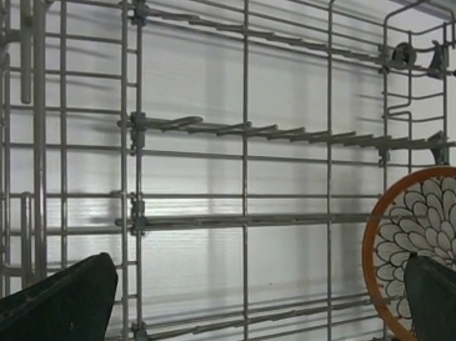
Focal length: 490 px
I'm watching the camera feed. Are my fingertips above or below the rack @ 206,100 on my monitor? below
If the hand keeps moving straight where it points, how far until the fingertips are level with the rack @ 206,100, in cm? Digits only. 31.8
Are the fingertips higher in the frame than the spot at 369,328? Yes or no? yes
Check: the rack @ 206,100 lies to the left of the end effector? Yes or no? yes
